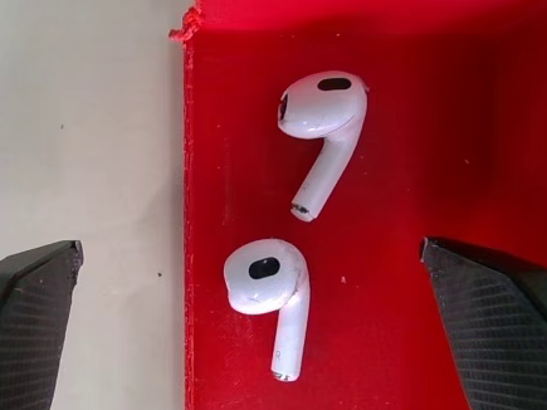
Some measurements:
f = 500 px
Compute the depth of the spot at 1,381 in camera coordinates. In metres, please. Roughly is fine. 0.06 metres
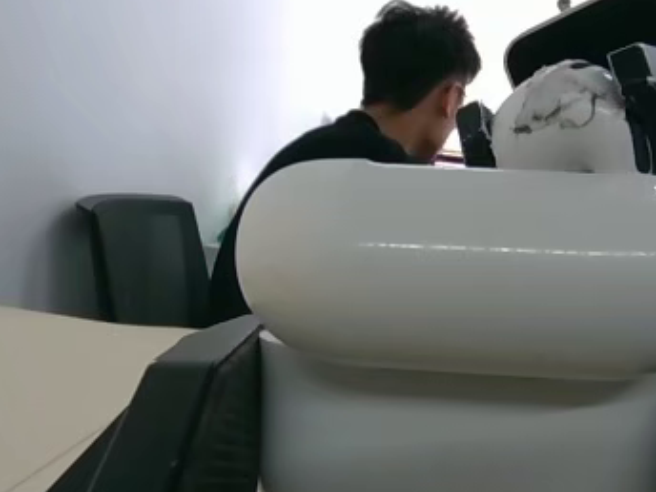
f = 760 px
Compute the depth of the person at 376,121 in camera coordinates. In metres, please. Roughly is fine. 1.14 metres
